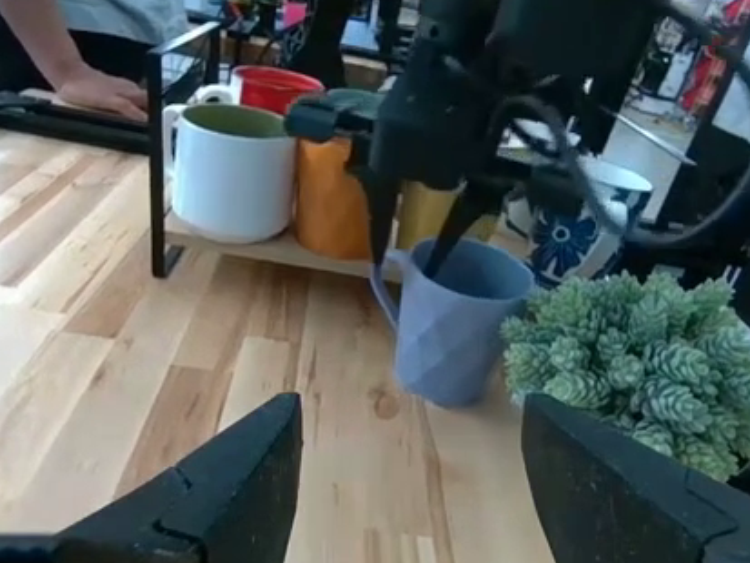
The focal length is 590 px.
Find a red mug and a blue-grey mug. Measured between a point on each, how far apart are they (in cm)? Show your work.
Red mug: at (264, 88), depth ≈ 54.4 cm
Blue-grey mug: at (458, 304), depth ≈ 38.6 cm
Gap in the image plane ≈ 25.7 cm
Depth gap = 54.4 - 38.6 = 15.8 cm
Total distance = √(gap in the image plane² + depth gap²) = √(25.7² + 15.8²) = 30.2 cm
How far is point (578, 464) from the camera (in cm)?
8.4
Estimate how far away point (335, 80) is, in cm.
66.4
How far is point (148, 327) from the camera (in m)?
0.445
